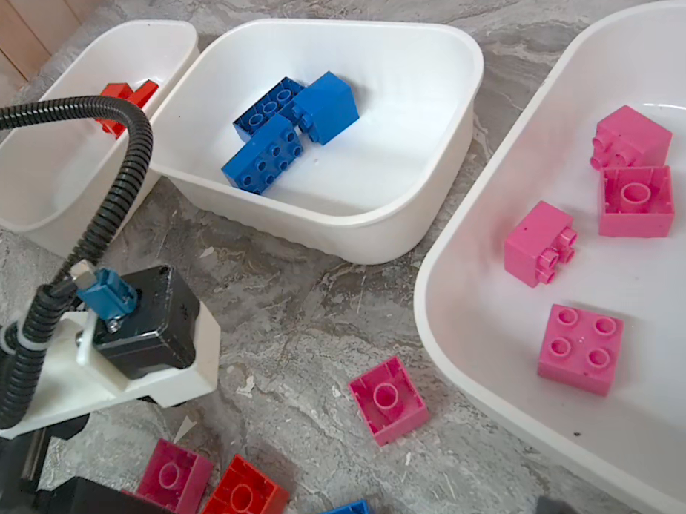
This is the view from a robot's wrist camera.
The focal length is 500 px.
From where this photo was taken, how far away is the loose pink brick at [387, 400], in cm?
27.6
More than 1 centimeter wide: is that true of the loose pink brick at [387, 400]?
Yes.
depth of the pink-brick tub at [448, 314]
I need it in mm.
256
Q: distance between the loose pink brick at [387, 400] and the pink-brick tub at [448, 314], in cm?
5.8
